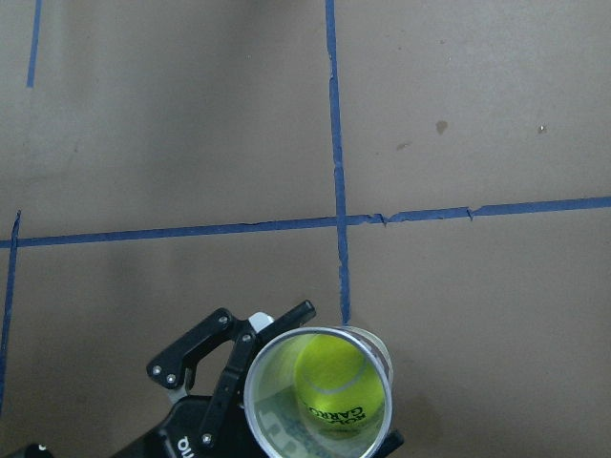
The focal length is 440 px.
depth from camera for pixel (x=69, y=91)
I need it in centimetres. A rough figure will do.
56 centimetres
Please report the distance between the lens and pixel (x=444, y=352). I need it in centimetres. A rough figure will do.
42 centimetres
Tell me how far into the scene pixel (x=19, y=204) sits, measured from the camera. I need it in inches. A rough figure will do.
21 inches
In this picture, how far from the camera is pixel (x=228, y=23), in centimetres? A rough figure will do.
53 centimetres
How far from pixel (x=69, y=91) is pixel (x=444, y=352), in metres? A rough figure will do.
0.54 metres
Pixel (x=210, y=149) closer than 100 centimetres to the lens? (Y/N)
Y
